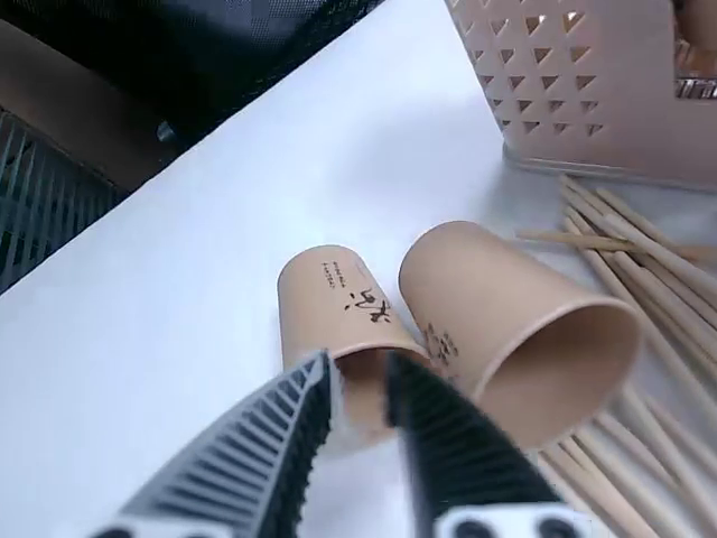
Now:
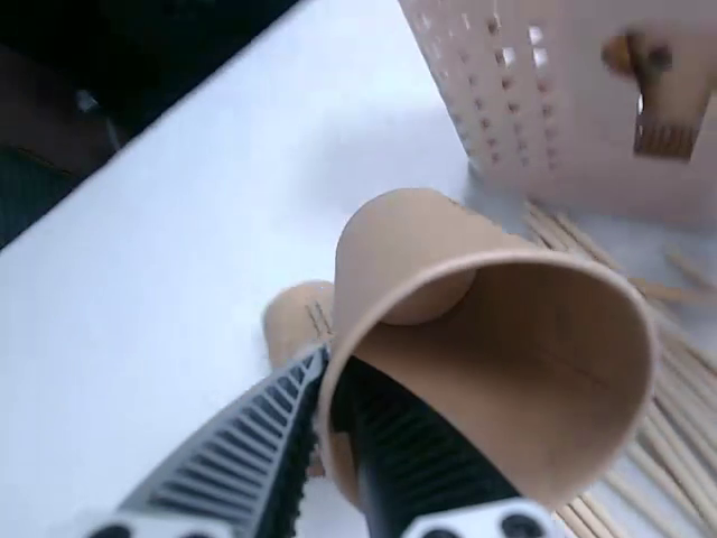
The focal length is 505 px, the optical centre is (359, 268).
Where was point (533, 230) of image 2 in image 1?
[570, 205]
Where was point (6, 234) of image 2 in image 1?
hidden
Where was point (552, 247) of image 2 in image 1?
[590, 223]
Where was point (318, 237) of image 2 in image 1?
[349, 223]
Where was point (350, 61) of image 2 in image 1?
[395, 65]
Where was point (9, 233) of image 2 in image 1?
hidden
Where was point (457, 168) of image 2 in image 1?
[492, 151]
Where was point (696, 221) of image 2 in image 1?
out of view
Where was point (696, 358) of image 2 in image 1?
out of view
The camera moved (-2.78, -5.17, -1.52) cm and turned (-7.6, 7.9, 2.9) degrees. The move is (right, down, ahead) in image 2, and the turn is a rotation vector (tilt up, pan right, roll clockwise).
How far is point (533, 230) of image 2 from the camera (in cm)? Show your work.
In image 1: (570, 205)
Lens distortion: small
Without the rotation = (570, 205) rotated by (7.6, -7.9, -2.9) degrees = (492, 131)
Shift in y = 131 - 230 = -99 px
Pixels from centre = 131 - 268 = -137 px
Depth = (focal length * move down - pixels from centre * move ahead) / shift = (505 * (-5.17) - (-137) * (-1.52)) / (-99) = (-2610.85 - 208.24) / (-99) = -2819.09 / (-99) = 28.5 cm
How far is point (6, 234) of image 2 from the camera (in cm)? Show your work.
In image 1: hidden, so can't triangulate
Depth by eye ≈ 102.1 cm
